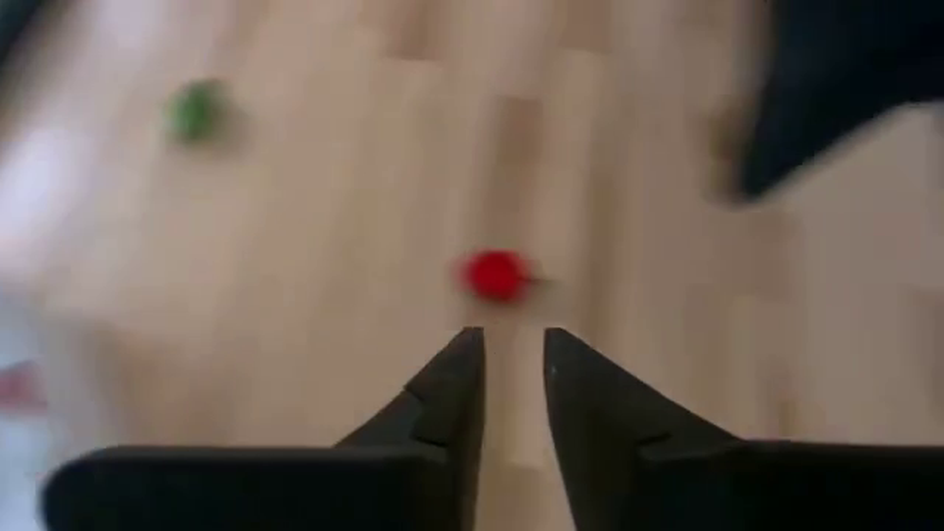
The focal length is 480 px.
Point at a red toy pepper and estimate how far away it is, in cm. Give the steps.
Location: (496, 270)
Edges: (465, 276), (528, 276)
Apparent size = 528 - 465 = 63 px
True size ≈ 3.5 cm
Distance from the camera = focal length · true size / apparent size = 480 · 3.5 / 63 = 26.7 cm
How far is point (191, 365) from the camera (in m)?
0.25
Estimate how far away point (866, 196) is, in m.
0.30
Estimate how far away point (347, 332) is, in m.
0.26
